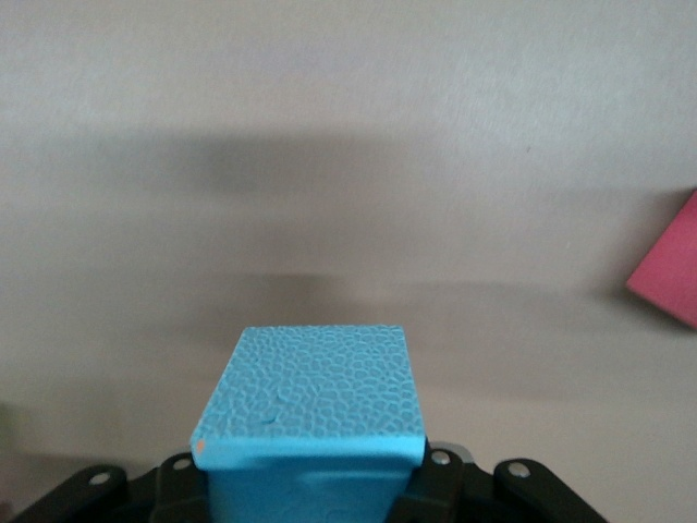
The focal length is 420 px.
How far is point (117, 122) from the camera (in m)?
0.22
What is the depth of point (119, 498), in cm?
10.4
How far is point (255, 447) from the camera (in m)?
0.10
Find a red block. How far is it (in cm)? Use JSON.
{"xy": [664, 278], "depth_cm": 20.7}
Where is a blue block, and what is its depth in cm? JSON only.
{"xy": [308, 435], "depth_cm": 10.3}
